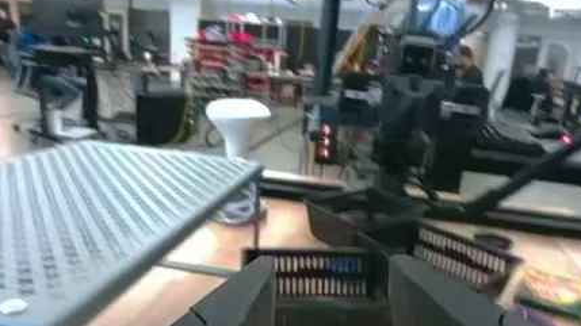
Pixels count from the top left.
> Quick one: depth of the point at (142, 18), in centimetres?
413.8 centimetres
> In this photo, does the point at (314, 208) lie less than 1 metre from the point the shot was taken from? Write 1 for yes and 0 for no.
1
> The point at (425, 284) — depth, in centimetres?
8.6 centimetres
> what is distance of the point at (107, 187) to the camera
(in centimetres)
35.9 centimetres
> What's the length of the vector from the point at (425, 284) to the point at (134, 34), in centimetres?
450.3 centimetres
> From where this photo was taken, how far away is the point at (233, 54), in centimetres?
401.9 centimetres
